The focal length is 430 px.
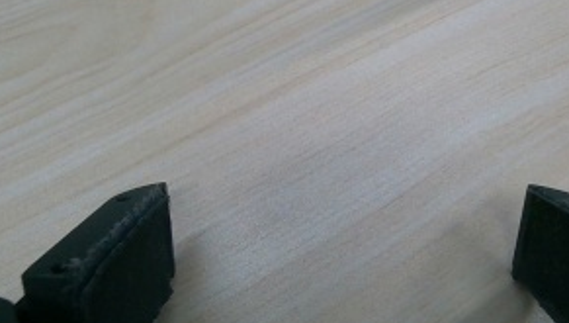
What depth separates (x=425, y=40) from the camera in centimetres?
18.0

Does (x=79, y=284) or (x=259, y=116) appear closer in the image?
(x=79, y=284)

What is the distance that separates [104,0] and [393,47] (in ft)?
0.438

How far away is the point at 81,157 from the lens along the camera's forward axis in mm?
158

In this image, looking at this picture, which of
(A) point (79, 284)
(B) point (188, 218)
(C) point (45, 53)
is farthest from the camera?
(C) point (45, 53)

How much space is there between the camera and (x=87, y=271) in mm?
70

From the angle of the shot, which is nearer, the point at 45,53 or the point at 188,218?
the point at 188,218

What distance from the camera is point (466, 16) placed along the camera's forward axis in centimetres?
18.7

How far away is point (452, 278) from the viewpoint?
0.386 feet

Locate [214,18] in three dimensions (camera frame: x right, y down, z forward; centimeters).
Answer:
(-3.1, -6.3, 19.3)

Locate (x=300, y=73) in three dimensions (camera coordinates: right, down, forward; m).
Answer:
(0.007, -0.036, 0.174)

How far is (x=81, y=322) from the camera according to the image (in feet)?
0.222

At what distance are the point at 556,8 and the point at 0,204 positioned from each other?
23.5cm

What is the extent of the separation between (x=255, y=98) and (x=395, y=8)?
7.9 cm

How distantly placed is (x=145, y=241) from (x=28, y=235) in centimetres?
6.5

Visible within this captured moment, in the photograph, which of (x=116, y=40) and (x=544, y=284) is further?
(x=116, y=40)

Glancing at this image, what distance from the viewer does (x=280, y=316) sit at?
126 millimetres

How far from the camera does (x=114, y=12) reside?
198mm

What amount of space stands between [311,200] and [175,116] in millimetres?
64

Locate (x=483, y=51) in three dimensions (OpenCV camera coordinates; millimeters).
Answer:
(84, -46, 176)

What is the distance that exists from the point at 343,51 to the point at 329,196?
68mm

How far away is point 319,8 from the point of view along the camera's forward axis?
193 millimetres

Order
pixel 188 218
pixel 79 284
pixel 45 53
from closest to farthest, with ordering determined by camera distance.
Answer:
pixel 79 284 → pixel 188 218 → pixel 45 53
